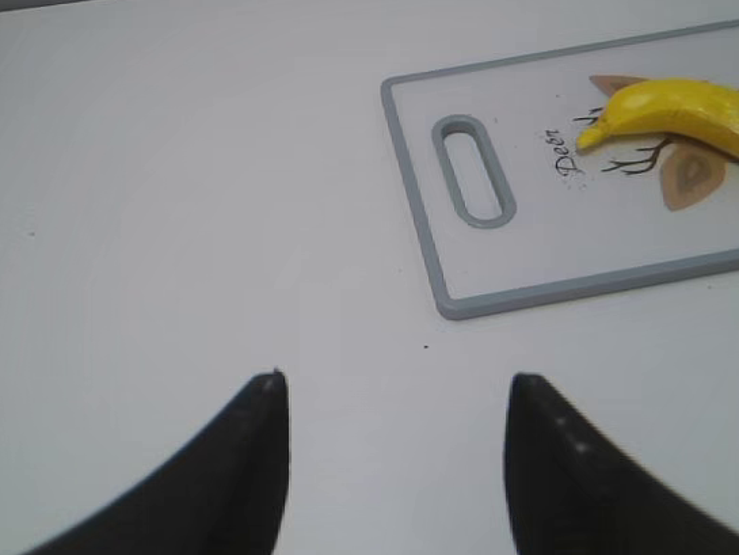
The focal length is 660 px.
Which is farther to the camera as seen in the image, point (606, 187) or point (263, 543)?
point (606, 187)

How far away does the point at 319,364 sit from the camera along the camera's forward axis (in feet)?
1.264

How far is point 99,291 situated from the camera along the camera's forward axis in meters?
0.432

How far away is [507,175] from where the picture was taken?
44.8 centimetres

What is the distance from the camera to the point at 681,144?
450mm

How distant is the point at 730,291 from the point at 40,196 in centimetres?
46.5

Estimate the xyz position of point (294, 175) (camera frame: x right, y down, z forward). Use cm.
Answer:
(-5.4, -7.3, 47.7)

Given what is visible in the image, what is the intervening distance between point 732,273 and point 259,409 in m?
0.376

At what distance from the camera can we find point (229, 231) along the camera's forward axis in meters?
0.451

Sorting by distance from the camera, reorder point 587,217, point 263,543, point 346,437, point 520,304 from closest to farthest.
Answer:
point 263,543 < point 346,437 < point 520,304 < point 587,217

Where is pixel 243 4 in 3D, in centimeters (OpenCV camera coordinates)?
(-11.7, -25.4, 61.5)

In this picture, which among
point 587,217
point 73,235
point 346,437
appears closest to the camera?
point 346,437

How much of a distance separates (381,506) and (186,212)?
24.4cm

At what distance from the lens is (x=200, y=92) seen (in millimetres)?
542

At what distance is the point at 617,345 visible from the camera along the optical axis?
1.231ft

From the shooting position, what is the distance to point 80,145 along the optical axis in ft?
1.695

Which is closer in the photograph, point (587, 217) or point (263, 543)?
point (263, 543)

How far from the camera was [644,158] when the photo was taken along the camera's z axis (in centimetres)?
44.6

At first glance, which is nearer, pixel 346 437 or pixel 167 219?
pixel 346 437

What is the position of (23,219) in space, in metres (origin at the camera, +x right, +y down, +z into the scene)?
(-0.243, -0.041, 0.476)

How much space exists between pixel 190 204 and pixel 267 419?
39.1cm

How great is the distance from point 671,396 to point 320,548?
0.197 metres

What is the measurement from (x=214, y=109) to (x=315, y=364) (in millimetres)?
250
